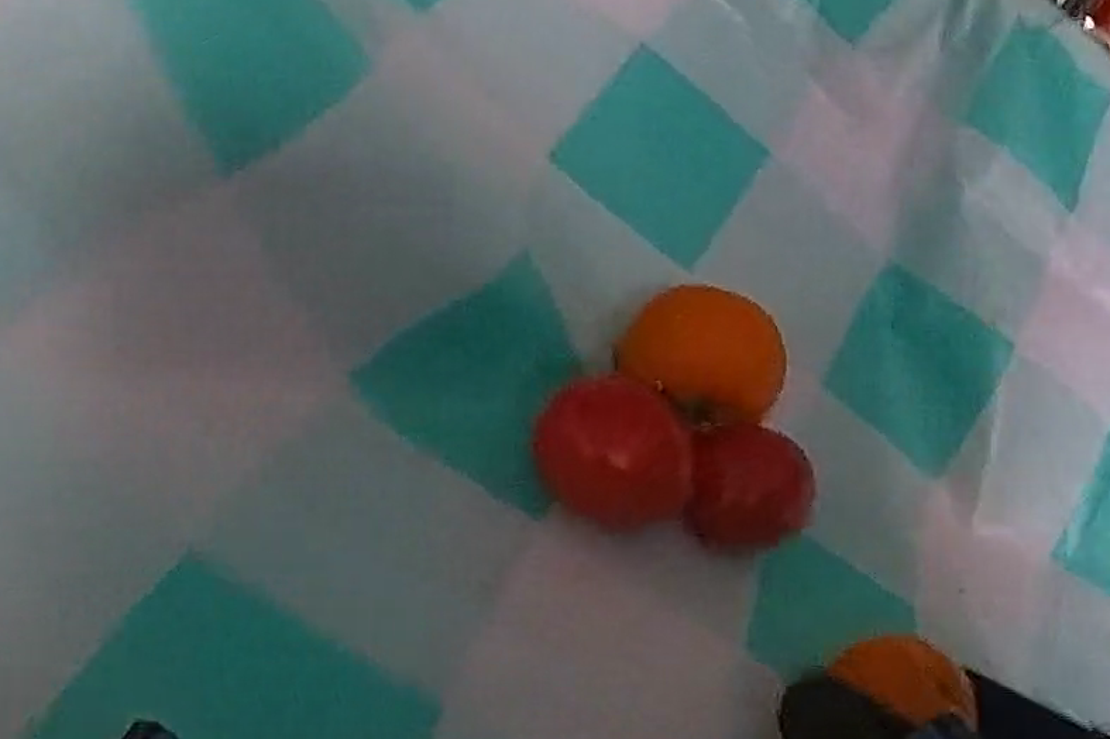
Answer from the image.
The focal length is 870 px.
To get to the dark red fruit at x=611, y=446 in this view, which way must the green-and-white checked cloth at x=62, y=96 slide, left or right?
right
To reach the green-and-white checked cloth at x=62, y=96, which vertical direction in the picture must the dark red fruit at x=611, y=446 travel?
up
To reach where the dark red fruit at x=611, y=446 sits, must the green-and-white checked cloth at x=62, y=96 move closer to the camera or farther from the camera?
farther
